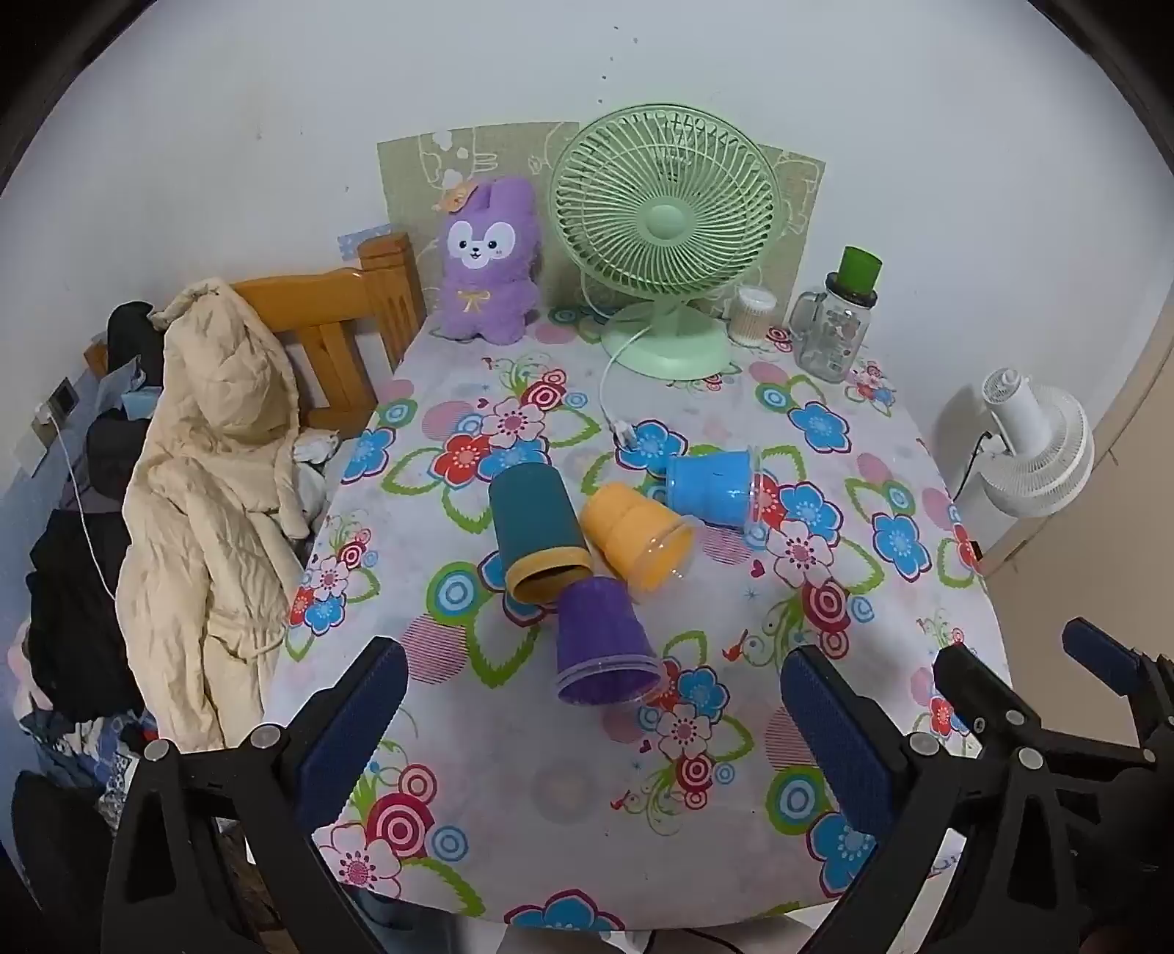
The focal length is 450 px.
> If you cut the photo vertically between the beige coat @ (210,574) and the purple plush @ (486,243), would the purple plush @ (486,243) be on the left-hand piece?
no
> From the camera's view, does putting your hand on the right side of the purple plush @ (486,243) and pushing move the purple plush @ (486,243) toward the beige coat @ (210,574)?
yes
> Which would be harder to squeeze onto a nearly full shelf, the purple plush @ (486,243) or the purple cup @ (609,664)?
the purple plush
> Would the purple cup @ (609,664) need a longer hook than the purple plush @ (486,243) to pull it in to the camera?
no
